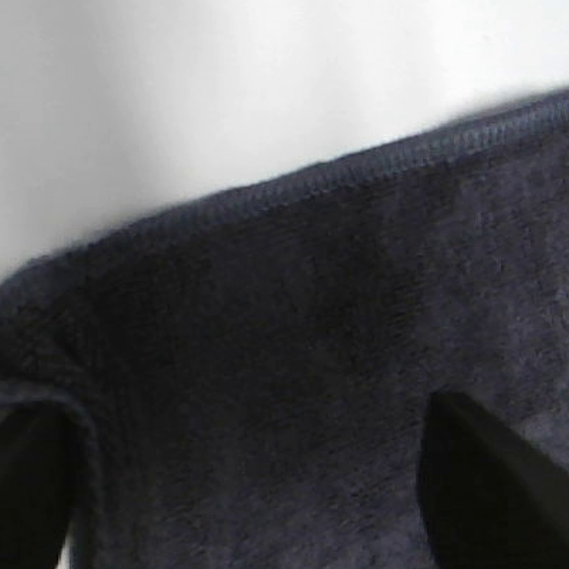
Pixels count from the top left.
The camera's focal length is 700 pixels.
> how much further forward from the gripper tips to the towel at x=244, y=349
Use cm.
About 1.4 centimeters
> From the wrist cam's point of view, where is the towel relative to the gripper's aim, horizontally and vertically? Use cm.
Right: 0.0 centimeters, then up: 1.1 centimeters
